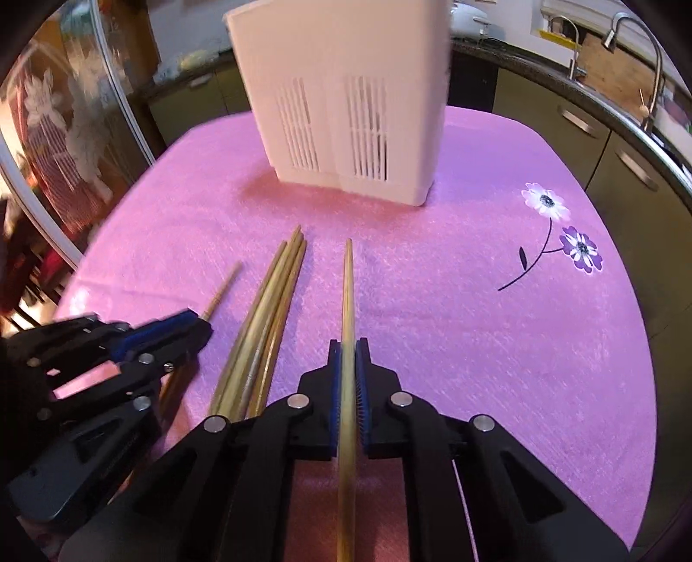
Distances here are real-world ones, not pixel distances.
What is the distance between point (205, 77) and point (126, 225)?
126.0cm

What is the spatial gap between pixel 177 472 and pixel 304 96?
7.67 inches

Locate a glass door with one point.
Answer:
(65, 151)

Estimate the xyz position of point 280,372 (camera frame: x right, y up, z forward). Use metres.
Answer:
(-0.032, -0.045, 0.131)

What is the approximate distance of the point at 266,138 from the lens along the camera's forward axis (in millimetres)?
181

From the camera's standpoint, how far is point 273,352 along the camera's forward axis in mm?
134

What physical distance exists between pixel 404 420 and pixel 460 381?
0.064 m

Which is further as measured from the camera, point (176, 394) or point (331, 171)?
point (331, 171)

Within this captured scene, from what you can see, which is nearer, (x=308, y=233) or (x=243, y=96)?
(x=308, y=233)

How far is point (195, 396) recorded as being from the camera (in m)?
0.125

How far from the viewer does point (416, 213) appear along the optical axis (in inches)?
7.24

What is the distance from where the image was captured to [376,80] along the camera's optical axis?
11.4 cm

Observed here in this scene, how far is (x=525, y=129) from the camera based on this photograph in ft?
0.912

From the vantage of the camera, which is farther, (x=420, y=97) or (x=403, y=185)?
(x=403, y=185)

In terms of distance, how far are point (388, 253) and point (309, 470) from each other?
13.2cm

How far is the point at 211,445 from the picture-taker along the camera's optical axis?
5.6 cm

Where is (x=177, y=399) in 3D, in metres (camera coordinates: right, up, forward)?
(-0.097, -0.067, 0.123)

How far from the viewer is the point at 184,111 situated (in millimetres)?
993
